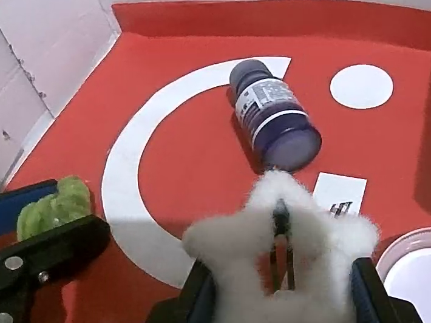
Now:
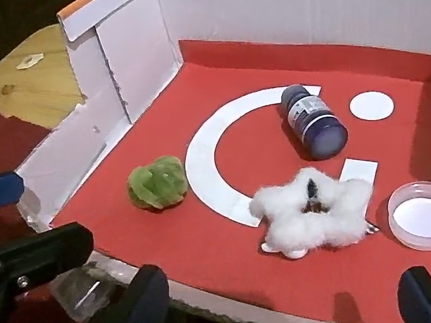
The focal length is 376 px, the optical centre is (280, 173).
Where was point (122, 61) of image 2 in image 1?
[34, 42]
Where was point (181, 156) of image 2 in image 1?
[98, 170]
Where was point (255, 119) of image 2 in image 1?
[198, 108]
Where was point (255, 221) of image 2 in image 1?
[182, 280]
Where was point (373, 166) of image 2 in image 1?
[360, 184]
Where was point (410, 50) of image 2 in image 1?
[417, 7]
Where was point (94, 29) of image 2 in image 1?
out of view
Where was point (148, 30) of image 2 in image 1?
out of view
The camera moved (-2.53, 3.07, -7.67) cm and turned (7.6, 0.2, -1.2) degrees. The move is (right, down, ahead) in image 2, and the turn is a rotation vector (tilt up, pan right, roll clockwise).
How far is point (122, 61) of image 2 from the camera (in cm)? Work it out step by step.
Same point in image 1: (34, 42)
Lens distortion: too large to triangulate
Depth by eye ≈ 27.0 cm
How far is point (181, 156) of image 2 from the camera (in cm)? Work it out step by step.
Same point in image 1: (98, 170)
Lens distortion: too large to triangulate
Depth by eye ≈ 25.4 cm
